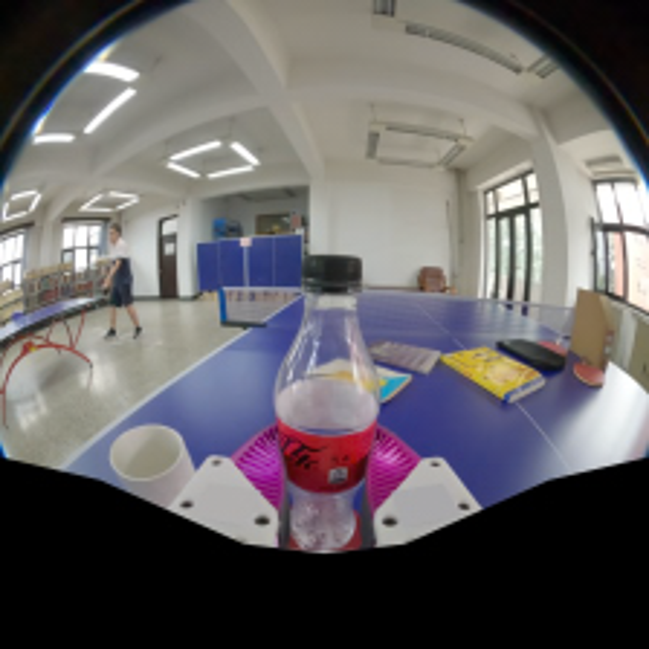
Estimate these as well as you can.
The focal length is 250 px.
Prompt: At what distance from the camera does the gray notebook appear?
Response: 66.5 centimeters

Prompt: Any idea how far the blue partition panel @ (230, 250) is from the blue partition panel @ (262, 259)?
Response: 95.6 centimeters

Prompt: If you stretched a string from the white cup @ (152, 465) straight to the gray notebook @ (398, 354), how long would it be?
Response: 61.6 centimeters

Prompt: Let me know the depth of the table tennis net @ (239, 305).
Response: 100.3 centimeters

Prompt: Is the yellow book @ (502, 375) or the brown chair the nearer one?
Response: The yellow book

